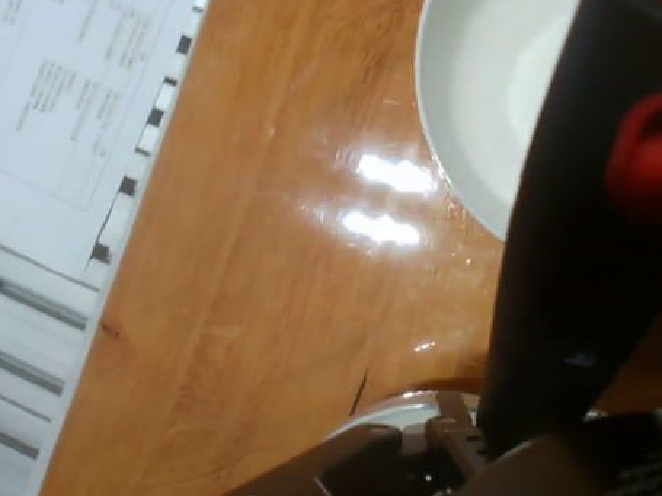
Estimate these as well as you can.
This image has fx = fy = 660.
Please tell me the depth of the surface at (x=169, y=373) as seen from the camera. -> 16.2 in
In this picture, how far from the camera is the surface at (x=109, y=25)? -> 16.4 in
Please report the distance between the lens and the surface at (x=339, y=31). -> 15.1 in
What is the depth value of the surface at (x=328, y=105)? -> 15.2 in
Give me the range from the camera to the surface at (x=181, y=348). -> 16.1 in
